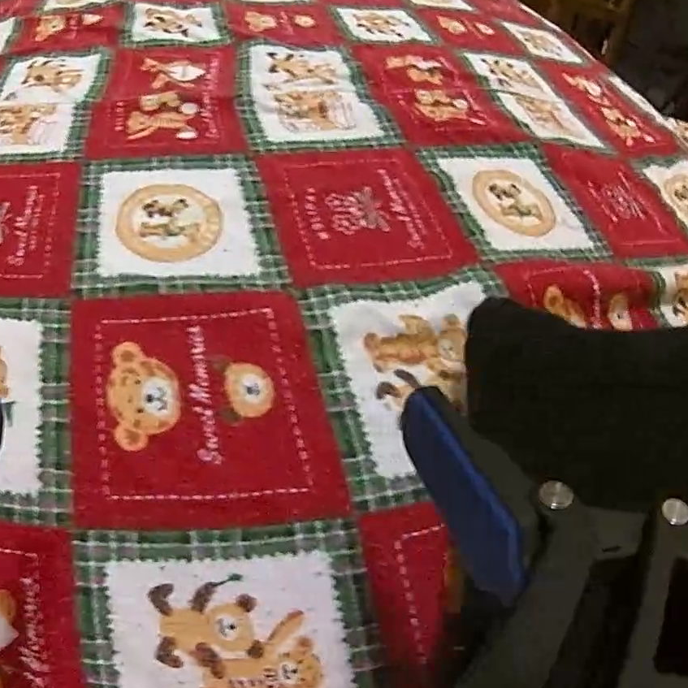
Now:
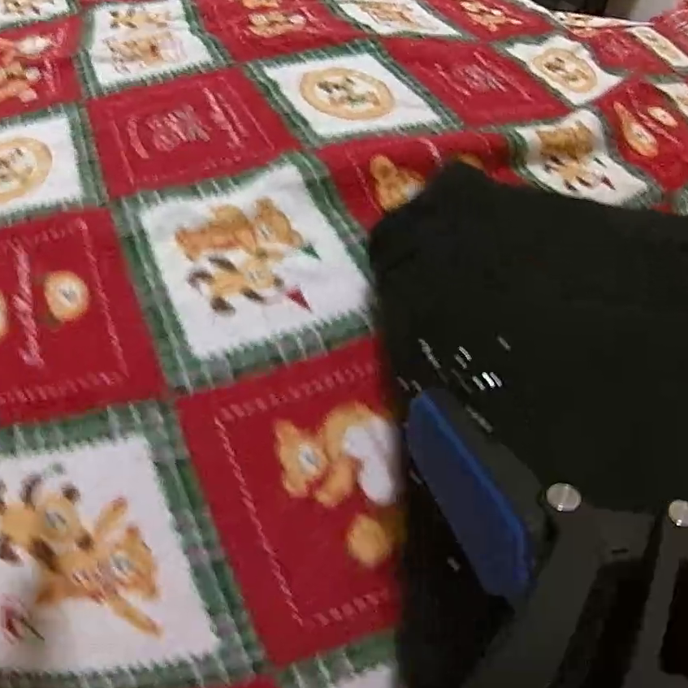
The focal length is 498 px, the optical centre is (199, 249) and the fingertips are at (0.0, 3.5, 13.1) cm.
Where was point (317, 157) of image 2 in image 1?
[496, 274]
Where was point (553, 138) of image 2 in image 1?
[685, 281]
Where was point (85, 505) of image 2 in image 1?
[260, 616]
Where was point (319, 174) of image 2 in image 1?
[500, 295]
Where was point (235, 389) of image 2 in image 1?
[415, 511]
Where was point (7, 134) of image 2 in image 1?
[166, 176]
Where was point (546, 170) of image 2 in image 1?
[674, 313]
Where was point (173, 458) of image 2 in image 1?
[351, 574]
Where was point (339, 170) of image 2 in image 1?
[516, 292]
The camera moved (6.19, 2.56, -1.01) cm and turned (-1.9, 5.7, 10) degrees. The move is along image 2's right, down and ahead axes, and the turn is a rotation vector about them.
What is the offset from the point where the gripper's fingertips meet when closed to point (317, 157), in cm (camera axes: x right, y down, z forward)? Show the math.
Same point in image 1: (496, 274)
Lens distortion: too large to triangulate
Estimated depth ≈ 22.2 cm
Right of the camera ≈ 5.4 cm
Down from the camera ≈ -4.3 cm
Offset = (right, down, depth) - fingertips = (5.4, -4.3, 22.2) - (0.0, 3.5, 13.1) = (5.4, -7.8, 9.1) cm
Between the fingers? no
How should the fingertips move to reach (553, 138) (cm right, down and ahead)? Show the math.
Same point in image 1: (685, 281)
Lens distortion: too large to triangulate
Estimated depth ≈ 21.1 cm
Right of the camera ≈ 18.9 cm
Down from the camera ≈ -5.9 cm
Offset = (right, down, depth) - fingertips = (18.9, -5.9, 21.1) - (0.0, 3.5, 13.1) = (18.9, -9.4, 8.0) cm
Between the fingers? no
